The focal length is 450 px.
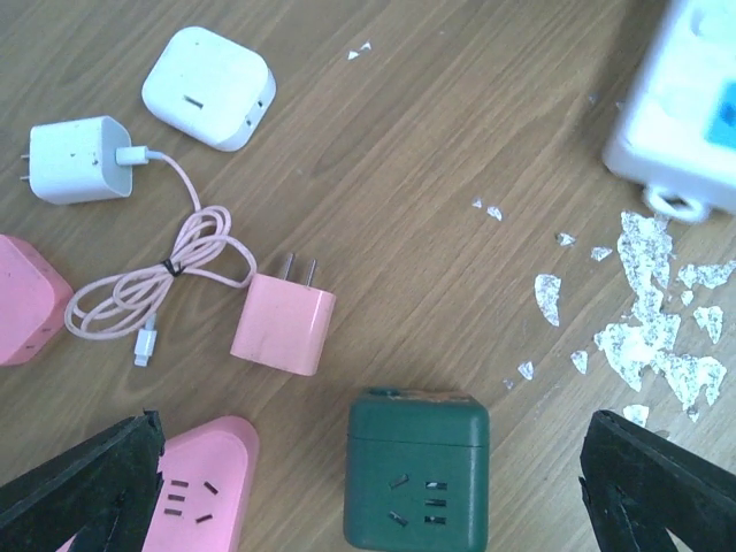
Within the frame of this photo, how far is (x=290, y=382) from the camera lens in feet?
0.787

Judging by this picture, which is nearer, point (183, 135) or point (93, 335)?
point (93, 335)

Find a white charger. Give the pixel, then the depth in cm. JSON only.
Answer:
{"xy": [75, 161], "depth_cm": 23.9}

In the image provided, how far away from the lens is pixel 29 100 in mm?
278

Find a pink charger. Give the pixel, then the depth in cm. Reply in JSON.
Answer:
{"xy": [284, 326], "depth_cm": 21.7}

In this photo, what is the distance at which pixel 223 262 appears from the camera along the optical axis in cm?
25.2

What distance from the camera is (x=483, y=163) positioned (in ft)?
0.808

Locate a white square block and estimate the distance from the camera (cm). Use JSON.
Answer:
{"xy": [209, 87], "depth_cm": 24.9}

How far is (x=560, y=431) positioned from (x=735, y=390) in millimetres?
87

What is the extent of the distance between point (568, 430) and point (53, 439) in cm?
27.6

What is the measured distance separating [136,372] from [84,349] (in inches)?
1.36

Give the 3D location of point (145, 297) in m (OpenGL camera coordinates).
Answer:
(-0.119, -0.009, -0.241)

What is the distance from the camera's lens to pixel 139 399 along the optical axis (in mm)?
246

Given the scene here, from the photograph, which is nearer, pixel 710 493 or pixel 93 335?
pixel 710 493

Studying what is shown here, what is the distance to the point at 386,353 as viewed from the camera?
0.237m

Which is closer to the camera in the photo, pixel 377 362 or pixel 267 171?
pixel 377 362

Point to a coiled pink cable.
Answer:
(161, 276)

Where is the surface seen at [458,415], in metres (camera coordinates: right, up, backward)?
(0.036, -0.053, -0.176)

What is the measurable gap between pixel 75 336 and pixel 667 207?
329 mm

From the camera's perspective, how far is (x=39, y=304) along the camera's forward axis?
0.241m

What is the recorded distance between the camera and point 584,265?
0.768 ft
